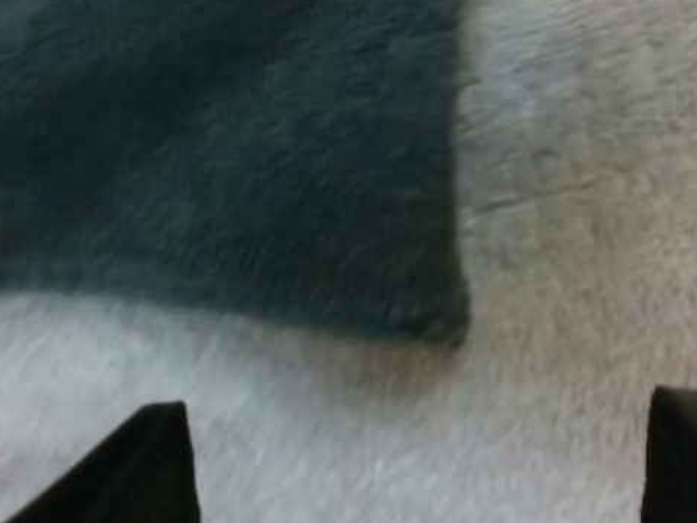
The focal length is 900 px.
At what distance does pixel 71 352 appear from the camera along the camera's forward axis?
17.8cm

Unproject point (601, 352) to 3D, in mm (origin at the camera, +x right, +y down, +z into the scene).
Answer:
(47, 17, 166)

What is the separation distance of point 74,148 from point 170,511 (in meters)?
0.094

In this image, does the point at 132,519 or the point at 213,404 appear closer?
the point at 132,519

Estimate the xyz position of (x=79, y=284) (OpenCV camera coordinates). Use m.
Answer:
(-0.053, 0.004, 0.177)

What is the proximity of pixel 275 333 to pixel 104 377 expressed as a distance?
3.5 cm

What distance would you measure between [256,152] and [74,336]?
51 millimetres

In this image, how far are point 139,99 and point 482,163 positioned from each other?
0.066m

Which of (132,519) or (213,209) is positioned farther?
(213,209)

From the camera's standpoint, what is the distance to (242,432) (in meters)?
0.176

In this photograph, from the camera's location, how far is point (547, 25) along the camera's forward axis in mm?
161

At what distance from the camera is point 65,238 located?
0.177m

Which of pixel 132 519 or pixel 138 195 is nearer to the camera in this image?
pixel 132 519

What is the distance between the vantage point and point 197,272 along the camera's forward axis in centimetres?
17.4

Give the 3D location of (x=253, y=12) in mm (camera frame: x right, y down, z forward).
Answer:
(-18, -46, 167)

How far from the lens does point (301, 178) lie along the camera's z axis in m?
0.169

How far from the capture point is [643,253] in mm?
163

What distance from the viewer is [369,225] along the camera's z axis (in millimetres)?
169

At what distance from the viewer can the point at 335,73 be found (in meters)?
0.167
